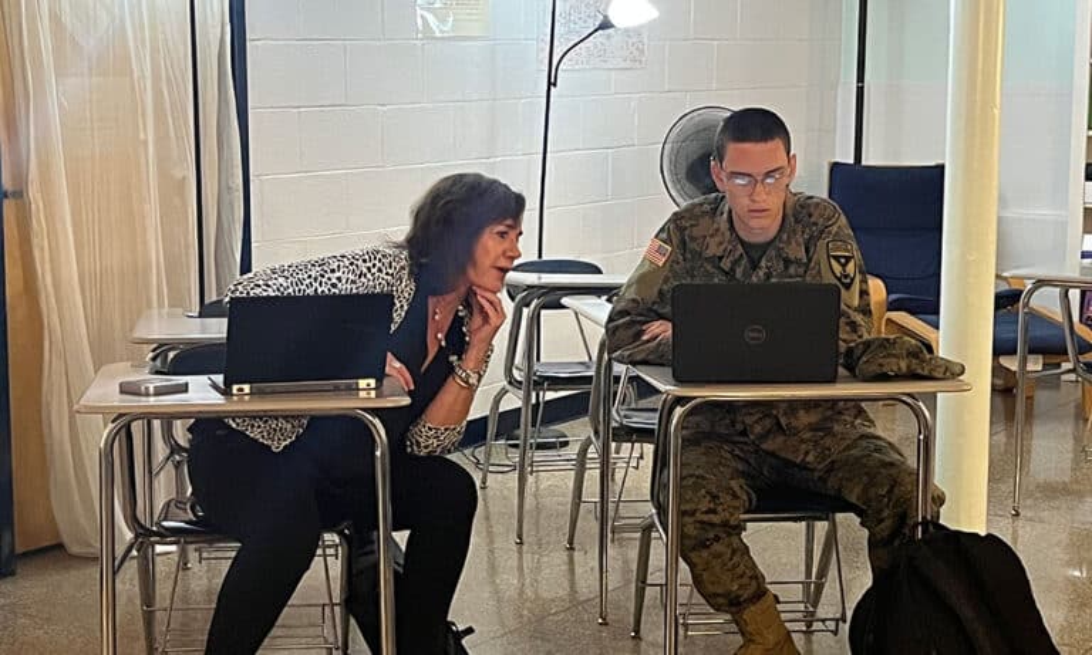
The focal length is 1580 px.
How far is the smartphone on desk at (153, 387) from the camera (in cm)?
266.2
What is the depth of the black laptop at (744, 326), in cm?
281.6
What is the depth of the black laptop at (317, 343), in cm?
265.0
